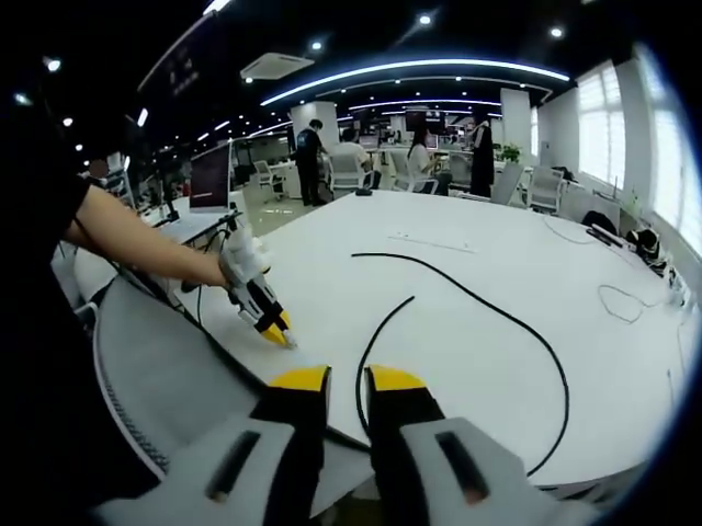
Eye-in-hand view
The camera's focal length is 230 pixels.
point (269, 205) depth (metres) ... 4.35
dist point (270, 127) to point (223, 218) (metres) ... 6.15
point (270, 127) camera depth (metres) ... 5.28
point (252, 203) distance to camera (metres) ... 4.67
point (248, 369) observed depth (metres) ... 0.34
